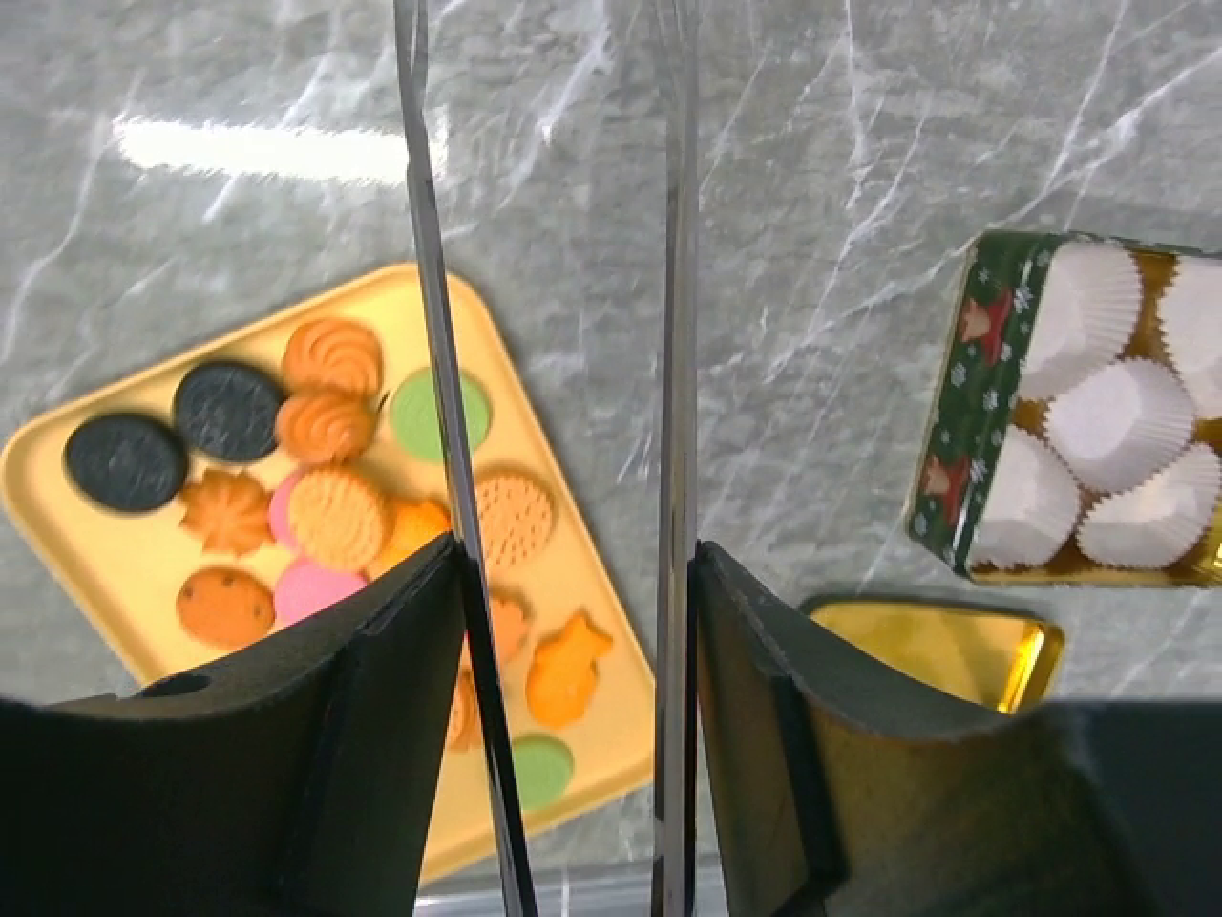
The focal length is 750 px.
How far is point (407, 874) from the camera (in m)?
0.108
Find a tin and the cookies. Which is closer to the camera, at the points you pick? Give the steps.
Tin: at (965, 440), depth ~ 36.7 cm
Cookies: at (335, 518), depth ~ 32.5 cm
Compare the depths: 32.5 < 36.7
Answer: cookies
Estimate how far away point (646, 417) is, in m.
0.367
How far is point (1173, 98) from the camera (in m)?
0.364
